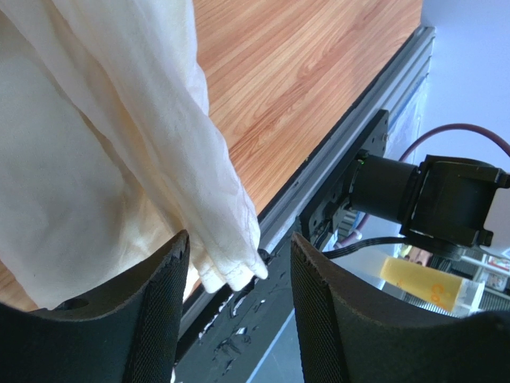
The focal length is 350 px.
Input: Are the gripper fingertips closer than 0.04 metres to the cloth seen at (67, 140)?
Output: no
